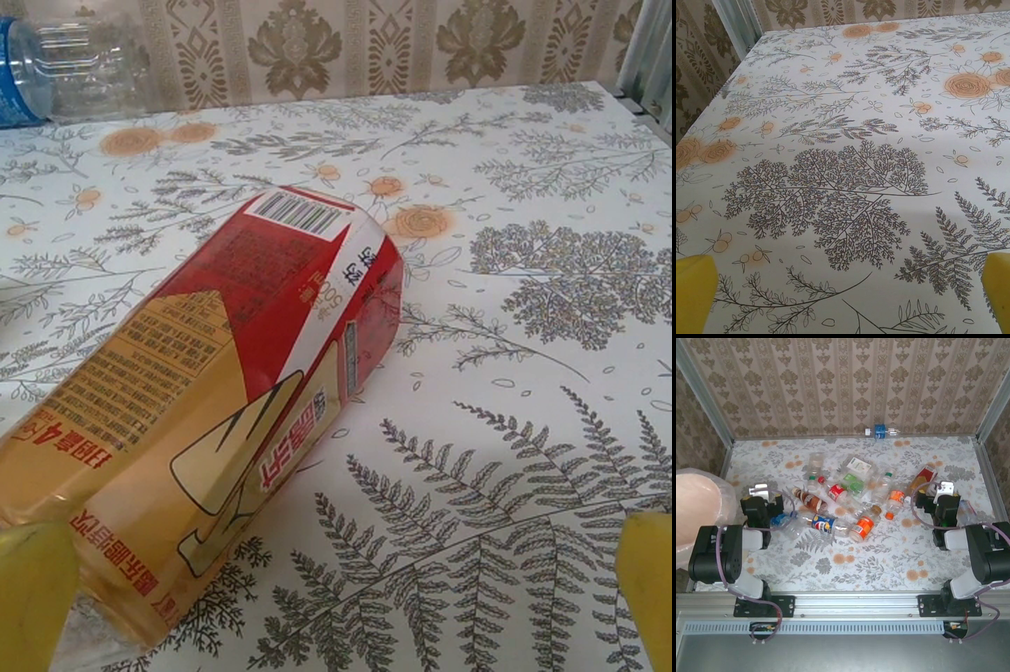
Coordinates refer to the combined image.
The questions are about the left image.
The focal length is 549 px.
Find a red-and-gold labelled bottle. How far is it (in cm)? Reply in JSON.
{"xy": [224, 378], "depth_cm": 14.0}
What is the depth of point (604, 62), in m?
0.440
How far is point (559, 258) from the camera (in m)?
0.266
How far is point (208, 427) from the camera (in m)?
0.135
